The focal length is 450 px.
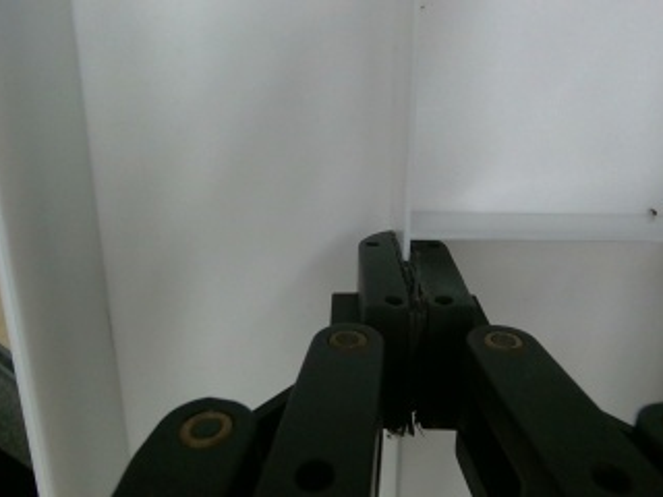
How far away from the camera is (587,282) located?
162 millimetres

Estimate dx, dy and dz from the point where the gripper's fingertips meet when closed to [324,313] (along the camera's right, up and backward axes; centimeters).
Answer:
(-2.0, -1.8, -6.3)

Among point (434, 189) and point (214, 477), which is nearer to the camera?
point (214, 477)

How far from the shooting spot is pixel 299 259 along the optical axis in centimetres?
17.3

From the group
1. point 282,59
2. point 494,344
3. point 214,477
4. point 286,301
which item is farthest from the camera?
point 286,301

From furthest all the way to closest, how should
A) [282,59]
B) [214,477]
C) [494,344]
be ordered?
[282,59] → [494,344] → [214,477]

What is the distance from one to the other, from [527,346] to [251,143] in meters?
0.125

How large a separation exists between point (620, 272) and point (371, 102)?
11.1 cm

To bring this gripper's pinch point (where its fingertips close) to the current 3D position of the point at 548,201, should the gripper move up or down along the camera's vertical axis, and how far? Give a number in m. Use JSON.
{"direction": "up", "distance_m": 0.024}

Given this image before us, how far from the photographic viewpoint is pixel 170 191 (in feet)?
0.561

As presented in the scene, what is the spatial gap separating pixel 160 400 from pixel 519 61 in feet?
0.616

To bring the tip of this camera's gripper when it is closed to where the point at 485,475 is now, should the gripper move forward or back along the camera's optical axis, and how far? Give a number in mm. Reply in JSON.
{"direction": "back", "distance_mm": 45}

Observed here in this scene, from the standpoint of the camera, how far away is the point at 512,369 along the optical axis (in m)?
0.064

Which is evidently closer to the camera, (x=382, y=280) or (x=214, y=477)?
(x=214, y=477)

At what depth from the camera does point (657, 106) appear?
14.2cm

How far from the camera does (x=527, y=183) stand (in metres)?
0.157

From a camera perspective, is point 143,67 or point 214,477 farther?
point 143,67

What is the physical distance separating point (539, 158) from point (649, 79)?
0.041 meters

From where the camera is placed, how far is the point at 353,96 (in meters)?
0.157

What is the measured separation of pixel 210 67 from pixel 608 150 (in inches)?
5.55

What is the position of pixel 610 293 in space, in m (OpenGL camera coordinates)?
(0.105, -0.017, -0.162)

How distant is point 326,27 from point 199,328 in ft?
0.397

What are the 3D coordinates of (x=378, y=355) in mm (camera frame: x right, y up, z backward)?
(7, -16, -68)

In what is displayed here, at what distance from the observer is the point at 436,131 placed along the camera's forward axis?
15.3cm

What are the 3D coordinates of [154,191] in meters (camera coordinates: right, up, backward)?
(-0.065, 0.021, -0.171)

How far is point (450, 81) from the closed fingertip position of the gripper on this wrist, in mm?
75

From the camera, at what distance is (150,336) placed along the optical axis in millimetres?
184
